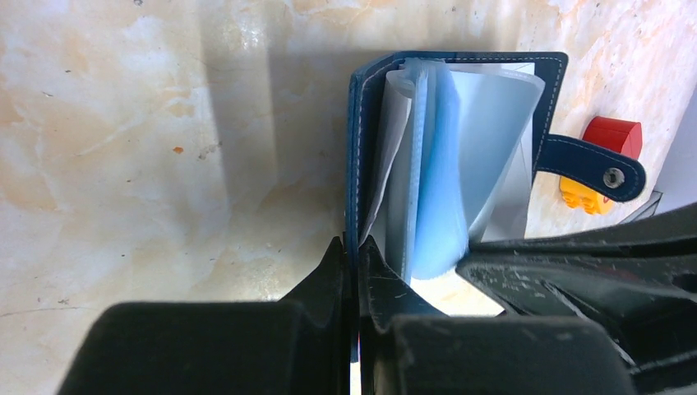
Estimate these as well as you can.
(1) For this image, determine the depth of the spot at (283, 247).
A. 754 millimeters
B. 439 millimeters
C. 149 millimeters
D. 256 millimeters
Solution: C
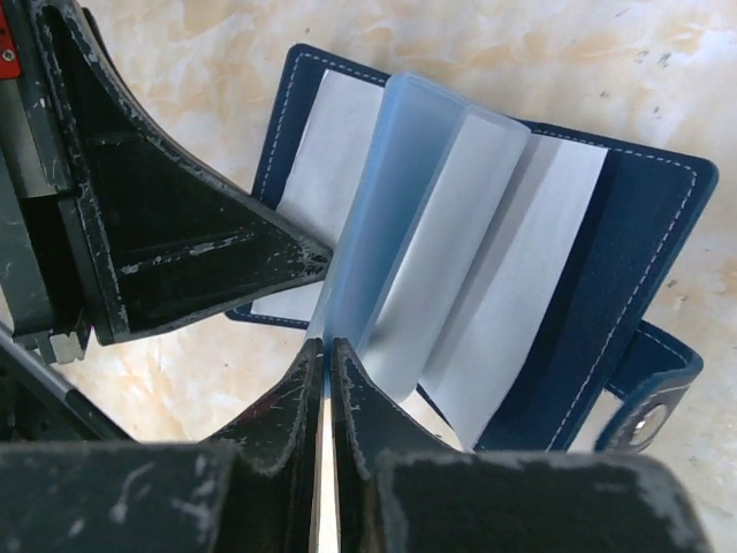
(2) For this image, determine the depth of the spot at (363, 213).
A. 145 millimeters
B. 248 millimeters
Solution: A
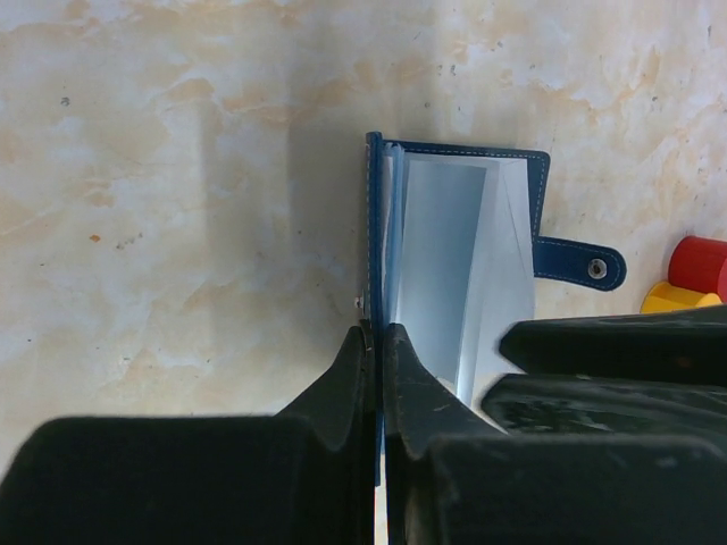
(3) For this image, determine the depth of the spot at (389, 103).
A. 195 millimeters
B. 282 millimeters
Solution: A
